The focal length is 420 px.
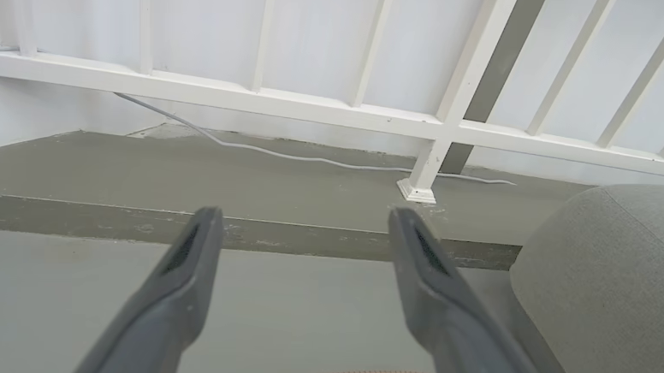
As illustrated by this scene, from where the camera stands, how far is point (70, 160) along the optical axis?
2.416 ft

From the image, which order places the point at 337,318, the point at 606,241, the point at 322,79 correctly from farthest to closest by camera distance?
the point at 322,79
the point at 337,318
the point at 606,241

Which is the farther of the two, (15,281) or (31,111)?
(31,111)

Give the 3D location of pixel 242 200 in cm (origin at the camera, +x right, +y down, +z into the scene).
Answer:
(-16.7, 2.6, 77.0)

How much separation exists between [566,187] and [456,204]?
449 mm

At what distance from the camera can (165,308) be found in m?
0.076

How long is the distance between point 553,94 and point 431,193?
0.305 m

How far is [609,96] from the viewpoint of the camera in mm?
1095

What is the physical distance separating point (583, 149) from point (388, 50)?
1.551 feet

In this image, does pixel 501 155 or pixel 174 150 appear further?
pixel 501 155

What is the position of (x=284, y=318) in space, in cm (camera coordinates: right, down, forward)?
(-7.5, 21.1, 65.6)

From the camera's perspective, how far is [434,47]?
40.30 inches

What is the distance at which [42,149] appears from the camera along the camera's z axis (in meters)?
0.739

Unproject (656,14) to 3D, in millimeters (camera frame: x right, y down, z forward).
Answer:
(732, -388, 993)

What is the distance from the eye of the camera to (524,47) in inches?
40.08

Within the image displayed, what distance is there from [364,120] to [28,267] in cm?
62.3

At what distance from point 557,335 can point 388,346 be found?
240 mm

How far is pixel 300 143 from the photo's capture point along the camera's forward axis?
1.023 m

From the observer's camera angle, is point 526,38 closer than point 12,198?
No

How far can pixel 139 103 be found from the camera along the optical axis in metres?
0.816

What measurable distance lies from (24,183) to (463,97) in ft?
2.629

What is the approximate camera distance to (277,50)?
3.051 feet

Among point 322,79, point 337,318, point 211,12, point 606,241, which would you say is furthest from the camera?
point 322,79
